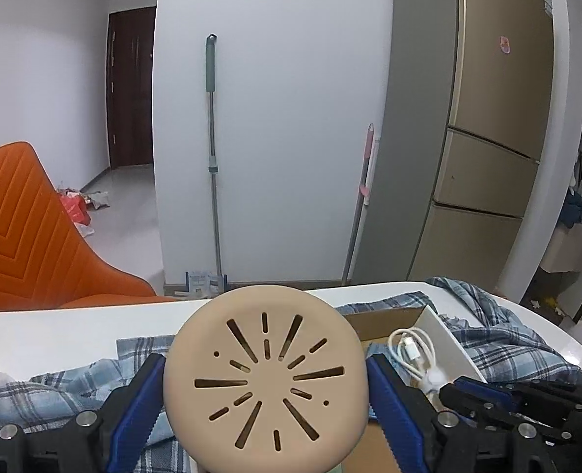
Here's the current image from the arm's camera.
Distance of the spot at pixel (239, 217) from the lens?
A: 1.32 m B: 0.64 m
A

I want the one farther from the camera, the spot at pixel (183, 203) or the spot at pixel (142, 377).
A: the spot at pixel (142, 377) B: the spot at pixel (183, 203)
B

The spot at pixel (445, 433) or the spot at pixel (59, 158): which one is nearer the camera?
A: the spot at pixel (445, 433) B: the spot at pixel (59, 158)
A

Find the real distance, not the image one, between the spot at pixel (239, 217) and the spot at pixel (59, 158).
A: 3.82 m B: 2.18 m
B

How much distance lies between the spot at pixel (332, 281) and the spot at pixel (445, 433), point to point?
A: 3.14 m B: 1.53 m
B

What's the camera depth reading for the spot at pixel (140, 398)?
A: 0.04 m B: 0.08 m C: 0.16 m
B

